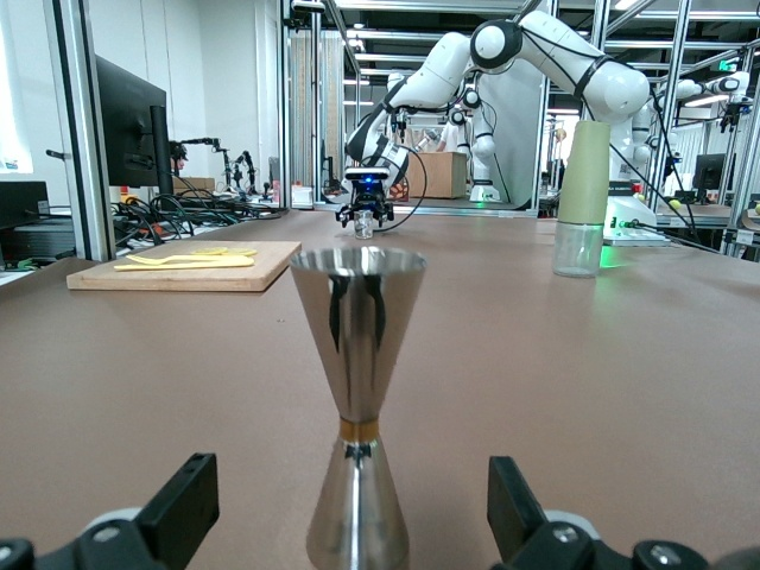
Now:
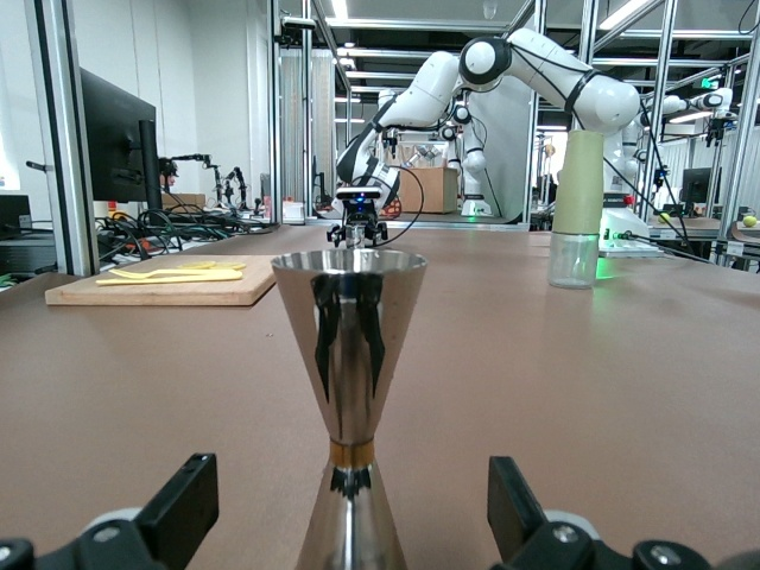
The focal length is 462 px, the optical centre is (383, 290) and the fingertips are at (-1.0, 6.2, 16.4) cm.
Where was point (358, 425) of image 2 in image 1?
[364, 405]
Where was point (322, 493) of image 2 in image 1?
[332, 465]
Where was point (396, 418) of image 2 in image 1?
[399, 399]
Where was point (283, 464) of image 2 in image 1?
[295, 441]
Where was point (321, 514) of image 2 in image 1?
[331, 484]
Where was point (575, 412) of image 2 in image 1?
[571, 399]
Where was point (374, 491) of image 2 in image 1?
[379, 464]
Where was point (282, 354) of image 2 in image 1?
[293, 339]
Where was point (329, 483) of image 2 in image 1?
[338, 456]
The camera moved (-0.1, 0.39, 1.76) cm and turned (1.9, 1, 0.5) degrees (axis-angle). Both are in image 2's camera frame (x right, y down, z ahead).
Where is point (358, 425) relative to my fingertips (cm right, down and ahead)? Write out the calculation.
In image 1: (364, 405)
Lens distortion: small
Corrected for the turn = (364, 405) rotated by (-1.9, -1, -0.5) degrees = (357, 422)
Disparity in y = 422 - 425 = -3 px, too small to triangulate
Depth: about 14.0 cm
Right of the camera = (x - centre x) * depth / focal length = (358 - 383) * 14.0 / 462 = -0.8 cm
Down from the camera = (y - centre y) * depth / focal length = (425 - 290) * 14.0 / 462 = 4.1 cm
From the fingertips = (right, down, depth) - fingertips = (-0.8, 4.1, 14.0) - (-1.0, 6.2, 16.4) = (0.2, -2.1, -2.4) cm
Is that point where the fingertips would close? no
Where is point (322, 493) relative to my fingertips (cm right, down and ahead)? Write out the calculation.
In image 1: (332, 465)
Lens distortion: small
Corrected for the turn = (332, 465) rotated by (-1.9, -1, -0.5) degrees = (325, 484)
Disparity in y = 484 - 493 = -9 px, too small to triangulate
Depth: about 15.4 cm
Right of the camera = (x - centre x) * depth / focal length = (322 - 383) * 15.4 / 462 = -2.0 cm
Down from the camera = (y - centre y) * depth / focal length = (493 - 290) * 15.4 / 462 = 6.8 cm
From the fingertips = (right, down, depth) - fingertips = (-2.0, 6.8, 15.4) - (-1.0, 6.2, 16.4) = (-1.0, 0.6, -1.0) cm
Is that point where the fingertips would close? yes
